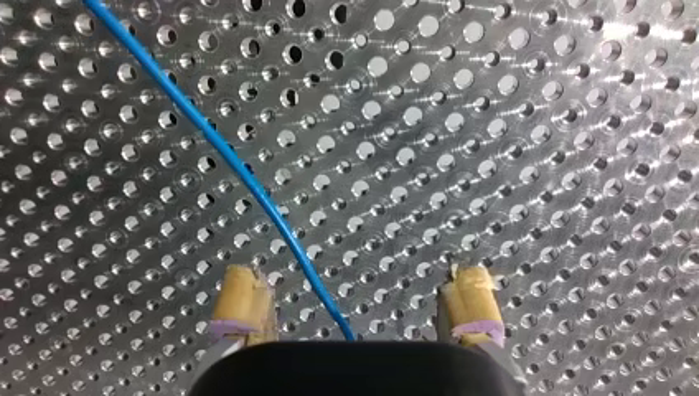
depth of the spot at (x=419, y=238) (cm): 25.7
the spot at (x=564, y=152) ↔ the spot at (x=439, y=139) distance (cm): 5.9
d(the spot at (x=419, y=238), the spot at (x=319, y=142)) (cm): 7.1
camera depth of the spot at (x=319, y=142) (cm): 24.4
camera range to the spot at (x=564, y=152) (cm): 23.4
distance camera to the spot at (x=544, y=124) (cm): 23.0
